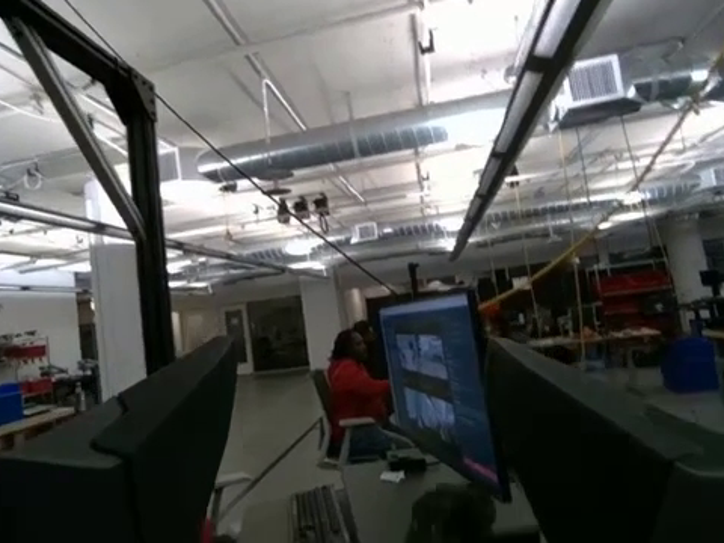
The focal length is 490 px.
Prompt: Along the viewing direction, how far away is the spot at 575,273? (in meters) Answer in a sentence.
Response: That's 6.00 m.

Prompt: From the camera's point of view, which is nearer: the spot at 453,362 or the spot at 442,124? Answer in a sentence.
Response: I'd say the spot at 453,362.

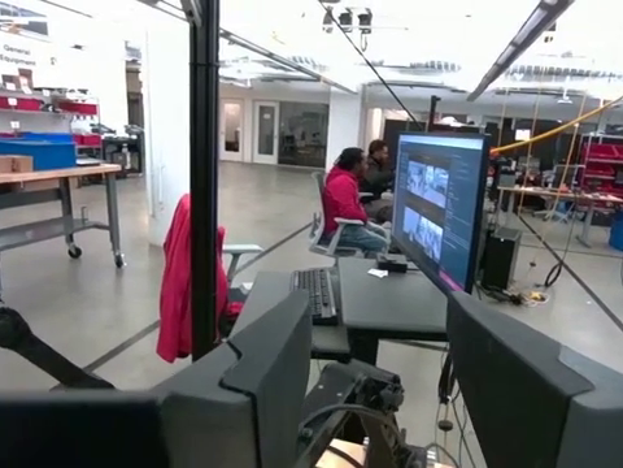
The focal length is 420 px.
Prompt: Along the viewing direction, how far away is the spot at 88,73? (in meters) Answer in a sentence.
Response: That's 5.44 m.

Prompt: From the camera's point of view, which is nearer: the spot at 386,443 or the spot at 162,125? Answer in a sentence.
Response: I'd say the spot at 386,443.

